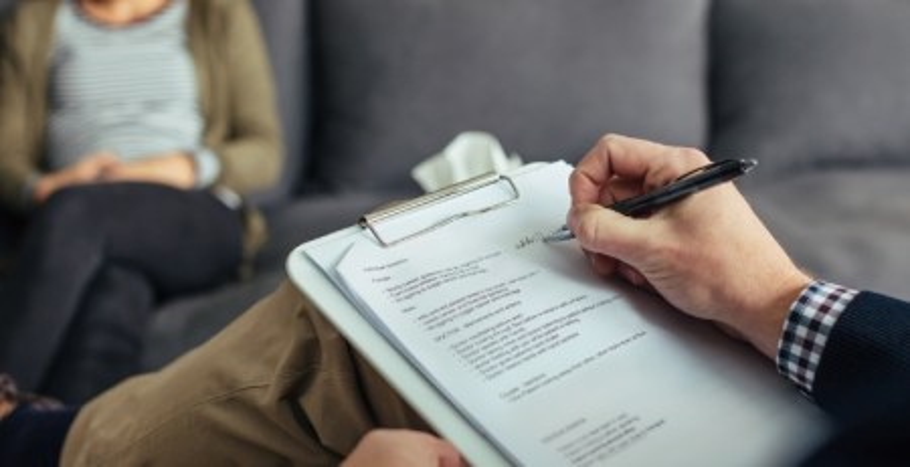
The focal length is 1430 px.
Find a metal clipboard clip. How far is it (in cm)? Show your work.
Position in the image: (439, 201)
Edge pixels: (362, 227), (514, 184)
Span in the image = sqrt((514 - 362)^2 + (227 - 184)^2) = 158 px
Physical span: about 10.1 cm
Distance = focal length * physical span / span in the image = 1430 * 10.1 / 158 = 91.4 cm
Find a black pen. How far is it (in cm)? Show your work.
Position in the image: (672, 191)
Edge pixels: (544, 241), (755, 160)
Span in the image = sqrt((755 - 544)^2 + (241 - 160)^2) = 226 px
Physical span: about 13.7 cm
Distance = focal length * physical span / span in the image = 1430 * 13.7 / 226 = 86.7 cm
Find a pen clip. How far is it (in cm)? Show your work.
Position in the image: (722, 168)
Edge pixels: (676, 178), (757, 162)
Span in the image = sqrt((757 - 676)^2 + (178 - 162)^2) = 83 px
Physical span: about 4.9 cm
Distance = focal length * physical span / span in the image = 1430 * 4.9 / 83 = 84.4 cm
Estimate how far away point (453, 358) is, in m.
0.828
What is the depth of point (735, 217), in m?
0.866
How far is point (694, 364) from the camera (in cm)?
85.0
